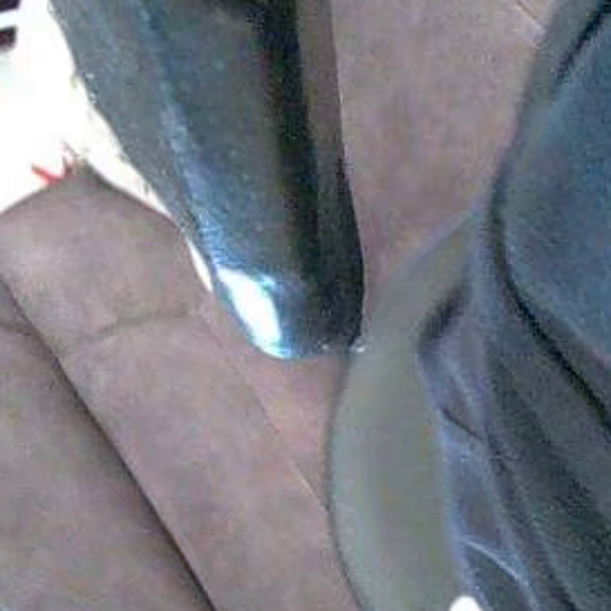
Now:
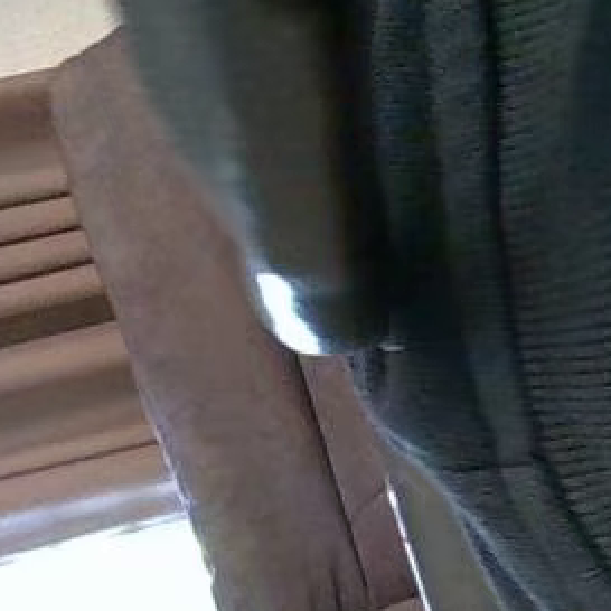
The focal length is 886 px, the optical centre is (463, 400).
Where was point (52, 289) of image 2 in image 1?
out of view
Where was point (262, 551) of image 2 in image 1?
out of view
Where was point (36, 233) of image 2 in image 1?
out of view
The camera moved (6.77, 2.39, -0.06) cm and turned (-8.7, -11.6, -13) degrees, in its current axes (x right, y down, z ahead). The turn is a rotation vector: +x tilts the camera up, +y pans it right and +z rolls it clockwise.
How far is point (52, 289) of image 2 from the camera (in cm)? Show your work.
Match in image 1: out of view, so can't triangulate
Depth ≈ 112.0 cm
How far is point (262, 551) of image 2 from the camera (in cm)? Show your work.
Match in image 1: out of view, so can't triangulate
Depth ≈ 91.4 cm
